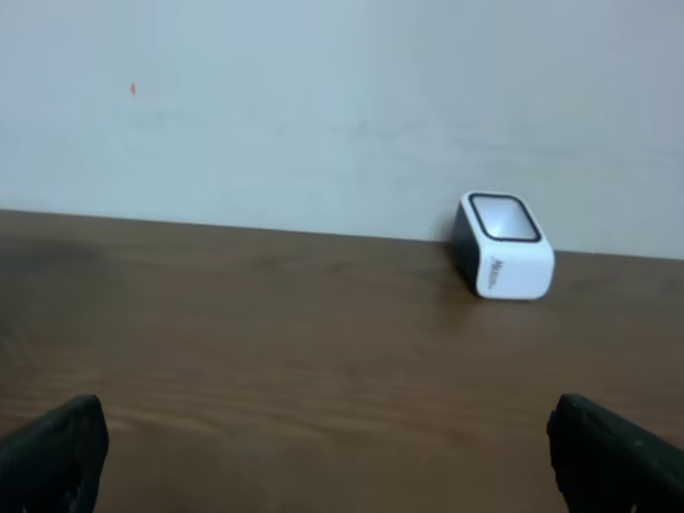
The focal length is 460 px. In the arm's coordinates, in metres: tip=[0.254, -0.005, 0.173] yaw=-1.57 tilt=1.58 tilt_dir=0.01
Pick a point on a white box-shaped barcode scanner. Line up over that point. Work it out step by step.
White box-shaped barcode scanner: at (502, 248)
Going straight down, the gripper lands: below the image
Error right in the image ≈ 0.202 m
Error up in the image ≈ 0.378 m
Image right, in the arm's axes = (cos(yaw), sin(yaw)) = (cos(-1.57), sin(-1.57)) = (0.001, -1.000)
Image up, in the arm's axes = (-sin(yaw), cos(yaw)) = (1.000, 0.001)
Move = error right × image right + error up × image up = 0.202 × (0.001, -1.000) + 0.378 × (1.000, 0.001) = (0.378, -0.202) m
Target = tip + move = (0.254, -0.005) + (0.378, -0.202) = (0.632, -0.207) m
Length of the move = √(0.378² + (-0.202)²) = 0.429 m
Lined up before moving (within 0.02 m)? 0.429 ≥ 0.02, so no
